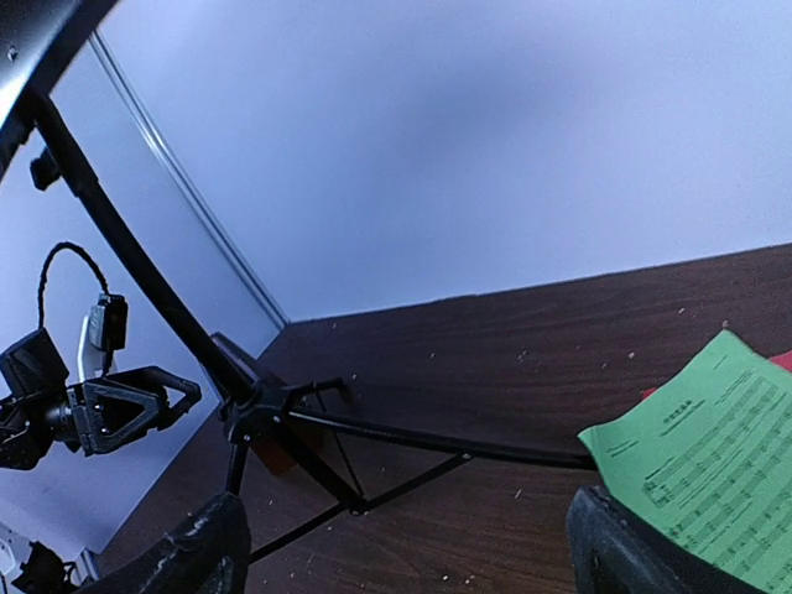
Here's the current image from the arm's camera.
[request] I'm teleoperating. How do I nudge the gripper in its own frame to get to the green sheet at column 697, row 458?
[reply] Right 235 millimeters, down 137 millimeters, forward 126 millimeters
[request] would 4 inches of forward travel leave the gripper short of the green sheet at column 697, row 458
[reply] Yep
